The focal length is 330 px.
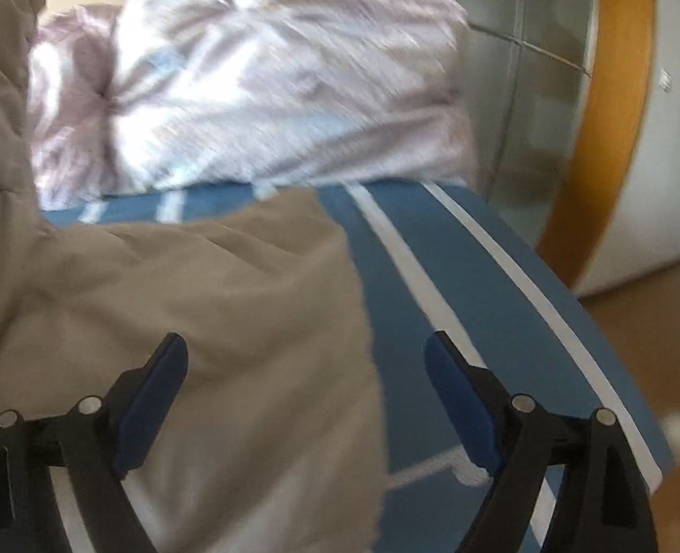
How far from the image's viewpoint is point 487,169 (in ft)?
3.60

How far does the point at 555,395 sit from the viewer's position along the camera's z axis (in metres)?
0.24

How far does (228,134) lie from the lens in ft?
1.25

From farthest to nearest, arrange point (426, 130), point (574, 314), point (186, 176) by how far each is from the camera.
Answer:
point (426, 130)
point (186, 176)
point (574, 314)

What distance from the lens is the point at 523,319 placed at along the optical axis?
30.3cm

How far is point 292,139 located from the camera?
0.40 meters

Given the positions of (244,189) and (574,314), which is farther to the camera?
(244,189)

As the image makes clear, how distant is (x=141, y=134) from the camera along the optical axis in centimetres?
36.5

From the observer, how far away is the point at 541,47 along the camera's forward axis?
80.3cm

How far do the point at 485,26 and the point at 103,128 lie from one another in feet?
3.48

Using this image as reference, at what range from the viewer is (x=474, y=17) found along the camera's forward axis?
2.328ft

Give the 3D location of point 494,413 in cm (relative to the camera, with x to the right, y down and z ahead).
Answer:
(4.1, 3.6, 7.4)

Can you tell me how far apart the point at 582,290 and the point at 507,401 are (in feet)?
5.18

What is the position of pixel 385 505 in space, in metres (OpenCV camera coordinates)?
(0.033, 0.145, 0.171)

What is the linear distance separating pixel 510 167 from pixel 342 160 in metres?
1.00

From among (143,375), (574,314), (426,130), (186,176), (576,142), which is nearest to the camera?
(143,375)

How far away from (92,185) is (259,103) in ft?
0.90

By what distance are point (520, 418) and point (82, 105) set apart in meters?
0.58

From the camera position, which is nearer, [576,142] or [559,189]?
[576,142]

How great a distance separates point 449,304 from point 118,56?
0.55 metres

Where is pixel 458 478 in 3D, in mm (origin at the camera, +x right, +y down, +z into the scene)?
(84, 139, 186)

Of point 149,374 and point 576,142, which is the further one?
point 576,142

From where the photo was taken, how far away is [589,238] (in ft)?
3.64
